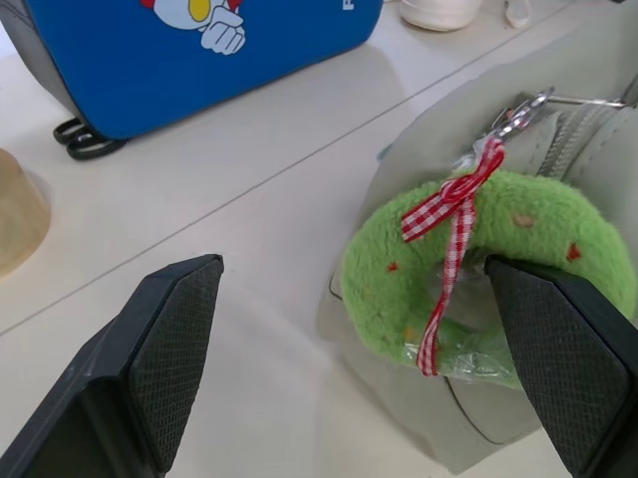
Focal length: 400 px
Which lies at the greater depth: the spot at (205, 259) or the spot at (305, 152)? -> spot at (305, 152)
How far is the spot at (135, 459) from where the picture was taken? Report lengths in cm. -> 6.3
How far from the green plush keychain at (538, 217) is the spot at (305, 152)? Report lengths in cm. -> 26.6
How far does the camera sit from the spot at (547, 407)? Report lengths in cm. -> 7.5
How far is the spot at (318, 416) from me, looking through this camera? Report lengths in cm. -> 19.6
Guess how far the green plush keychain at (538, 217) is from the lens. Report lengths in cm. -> 8.7
